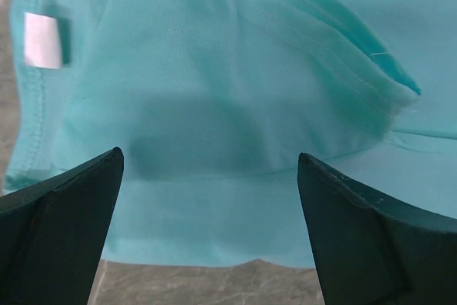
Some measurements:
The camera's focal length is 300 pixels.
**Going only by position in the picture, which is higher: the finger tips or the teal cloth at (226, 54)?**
In the picture, the teal cloth at (226, 54) appears higher than the finger tips.

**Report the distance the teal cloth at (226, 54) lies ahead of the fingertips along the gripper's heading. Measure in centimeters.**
5.2 centimeters forward.

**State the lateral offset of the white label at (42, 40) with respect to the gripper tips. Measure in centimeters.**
Maybe 8.1 centimeters to the left.

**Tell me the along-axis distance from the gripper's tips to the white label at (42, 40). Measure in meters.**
0.041 meters in the pointing direction.

